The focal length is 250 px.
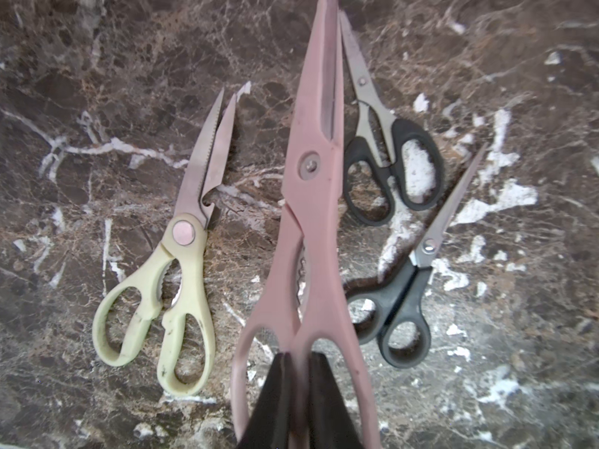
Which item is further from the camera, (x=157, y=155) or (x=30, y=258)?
(x=30, y=258)

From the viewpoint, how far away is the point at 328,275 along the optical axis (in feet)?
0.261

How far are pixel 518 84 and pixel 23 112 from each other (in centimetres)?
31.3

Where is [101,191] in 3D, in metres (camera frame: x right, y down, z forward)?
(-0.137, -0.022, 0.174)

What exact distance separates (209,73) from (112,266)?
14.3 centimetres

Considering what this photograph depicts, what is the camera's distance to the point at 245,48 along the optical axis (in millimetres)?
152

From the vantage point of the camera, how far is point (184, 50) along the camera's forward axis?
0.156 m

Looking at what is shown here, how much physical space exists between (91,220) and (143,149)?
2.47 inches

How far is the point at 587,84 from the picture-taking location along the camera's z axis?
0.446 feet

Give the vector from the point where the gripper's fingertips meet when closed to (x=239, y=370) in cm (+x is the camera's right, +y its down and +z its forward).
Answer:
(-2.4, 0.2, 0.1)

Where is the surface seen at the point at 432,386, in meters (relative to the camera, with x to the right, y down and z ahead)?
(0.090, 0.102, 0.169)

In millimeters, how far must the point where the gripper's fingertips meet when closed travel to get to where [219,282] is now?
97

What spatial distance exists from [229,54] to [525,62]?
16.9 cm

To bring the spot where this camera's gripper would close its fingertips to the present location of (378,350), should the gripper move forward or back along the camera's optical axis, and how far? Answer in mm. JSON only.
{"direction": "forward", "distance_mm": 74}

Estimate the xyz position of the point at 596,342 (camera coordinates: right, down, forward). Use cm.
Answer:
(18.3, 6.8, 15.4)

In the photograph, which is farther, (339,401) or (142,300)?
(142,300)

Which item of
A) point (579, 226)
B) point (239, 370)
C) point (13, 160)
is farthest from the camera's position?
point (13, 160)

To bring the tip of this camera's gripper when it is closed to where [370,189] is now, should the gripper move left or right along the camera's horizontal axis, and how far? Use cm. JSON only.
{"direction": "right", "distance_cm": 4.4}

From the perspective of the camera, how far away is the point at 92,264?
0.183m

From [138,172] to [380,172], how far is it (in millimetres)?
157

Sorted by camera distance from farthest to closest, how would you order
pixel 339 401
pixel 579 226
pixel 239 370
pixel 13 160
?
pixel 13 160, pixel 579 226, pixel 239 370, pixel 339 401

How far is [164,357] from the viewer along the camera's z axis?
174mm

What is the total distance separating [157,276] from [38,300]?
0.354ft

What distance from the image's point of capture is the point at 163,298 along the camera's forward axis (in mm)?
180

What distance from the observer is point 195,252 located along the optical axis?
161mm

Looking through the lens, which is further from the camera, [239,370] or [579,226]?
[579,226]

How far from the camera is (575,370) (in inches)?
6.19
